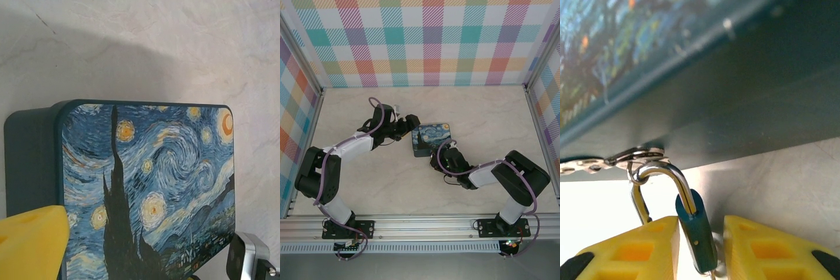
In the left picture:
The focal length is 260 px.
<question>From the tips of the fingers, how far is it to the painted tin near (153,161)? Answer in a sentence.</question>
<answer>The distance from the fingertips to the painted tin near (153,161) is 74 millimeters.</answer>
